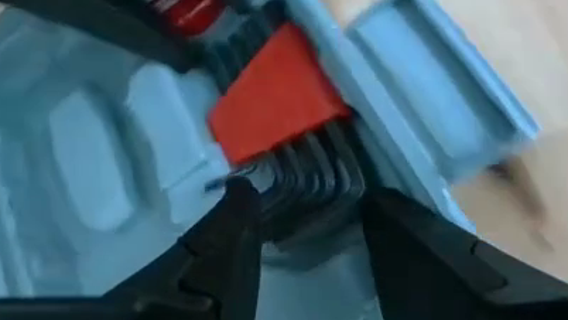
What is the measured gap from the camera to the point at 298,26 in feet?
0.386

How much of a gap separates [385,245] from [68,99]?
13.2 centimetres

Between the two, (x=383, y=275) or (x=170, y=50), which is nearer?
(x=383, y=275)

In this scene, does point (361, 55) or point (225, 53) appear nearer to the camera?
point (361, 55)

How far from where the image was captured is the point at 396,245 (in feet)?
0.275

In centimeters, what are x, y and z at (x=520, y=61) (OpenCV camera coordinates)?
(6.0, -2.5, 11.6)

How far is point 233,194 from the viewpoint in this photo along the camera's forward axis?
0.096 meters

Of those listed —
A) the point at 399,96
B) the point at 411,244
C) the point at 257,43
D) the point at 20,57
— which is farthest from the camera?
the point at 20,57

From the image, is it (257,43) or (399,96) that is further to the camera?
(257,43)

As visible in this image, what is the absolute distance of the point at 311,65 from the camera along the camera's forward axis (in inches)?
4.56

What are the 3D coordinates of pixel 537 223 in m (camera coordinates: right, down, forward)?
(0.060, 0.015, 0.111)

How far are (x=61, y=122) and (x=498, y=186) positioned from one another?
0.147 meters

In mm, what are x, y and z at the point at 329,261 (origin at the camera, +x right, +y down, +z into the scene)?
(13, 27, 129)

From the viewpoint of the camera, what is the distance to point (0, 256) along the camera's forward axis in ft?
0.510

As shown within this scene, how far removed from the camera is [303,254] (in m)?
0.130

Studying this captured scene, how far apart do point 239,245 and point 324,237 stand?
2.05 inches

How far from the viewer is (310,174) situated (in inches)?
4.66

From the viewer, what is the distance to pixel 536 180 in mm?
112

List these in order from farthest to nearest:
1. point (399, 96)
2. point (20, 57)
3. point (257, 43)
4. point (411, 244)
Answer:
point (20, 57) > point (257, 43) > point (399, 96) > point (411, 244)

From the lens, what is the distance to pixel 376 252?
94 millimetres

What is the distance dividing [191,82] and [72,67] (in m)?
0.057
